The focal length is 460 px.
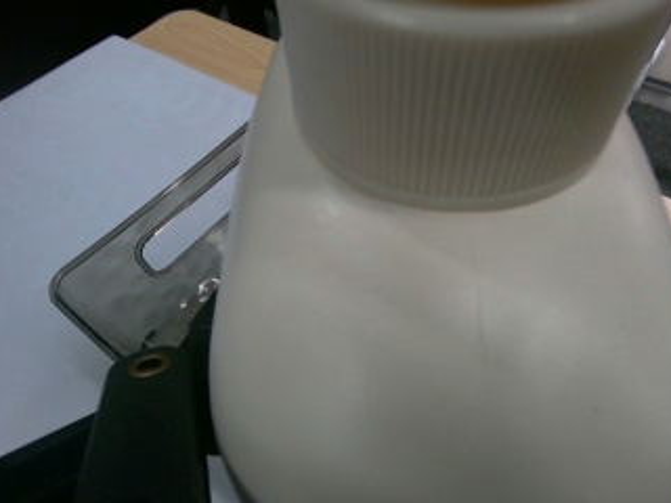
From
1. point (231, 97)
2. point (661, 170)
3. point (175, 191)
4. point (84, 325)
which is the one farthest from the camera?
point (661, 170)

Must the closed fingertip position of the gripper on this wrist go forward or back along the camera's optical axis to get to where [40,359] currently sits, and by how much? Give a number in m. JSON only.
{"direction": "forward", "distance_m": 0.148}

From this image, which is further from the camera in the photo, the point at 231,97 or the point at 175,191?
the point at 231,97

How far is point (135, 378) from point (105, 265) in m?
0.147

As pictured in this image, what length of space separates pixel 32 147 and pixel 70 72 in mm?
92

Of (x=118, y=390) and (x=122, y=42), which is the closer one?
(x=118, y=390)

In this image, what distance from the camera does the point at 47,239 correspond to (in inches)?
12.04

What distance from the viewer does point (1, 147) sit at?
0.360 m

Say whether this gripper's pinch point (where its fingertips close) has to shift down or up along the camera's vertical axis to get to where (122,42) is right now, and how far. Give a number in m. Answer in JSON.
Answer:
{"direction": "up", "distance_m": 0.198}

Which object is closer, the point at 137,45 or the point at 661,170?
the point at 137,45

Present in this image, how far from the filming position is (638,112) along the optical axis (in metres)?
1.221

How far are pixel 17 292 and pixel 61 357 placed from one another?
5.8 cm

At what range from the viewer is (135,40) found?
0.460 m

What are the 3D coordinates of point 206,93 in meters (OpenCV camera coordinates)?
(-0.105, -0.131, 0.384)

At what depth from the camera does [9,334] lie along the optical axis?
270 millimetres

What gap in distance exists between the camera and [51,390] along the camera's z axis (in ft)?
0.816

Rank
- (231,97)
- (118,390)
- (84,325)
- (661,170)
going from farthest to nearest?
1. (661,170)
2. (231,97)
3. (84,325)
4. (118,390)

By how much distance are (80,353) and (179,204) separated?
107 millimetres

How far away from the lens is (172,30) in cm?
46.9

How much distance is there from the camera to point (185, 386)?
7.4 cm

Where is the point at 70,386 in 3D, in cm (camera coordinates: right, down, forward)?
(-13.9, 7.1, 24.9)

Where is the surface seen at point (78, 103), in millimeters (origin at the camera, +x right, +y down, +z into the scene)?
(-207, -120, 384)

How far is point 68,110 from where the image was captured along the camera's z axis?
0.381 metres

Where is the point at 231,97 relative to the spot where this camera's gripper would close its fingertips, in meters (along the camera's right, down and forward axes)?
(-0.101, -0.132, 0.268)

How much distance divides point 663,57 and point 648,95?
21.1cm

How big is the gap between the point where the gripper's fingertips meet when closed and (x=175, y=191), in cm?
15.0
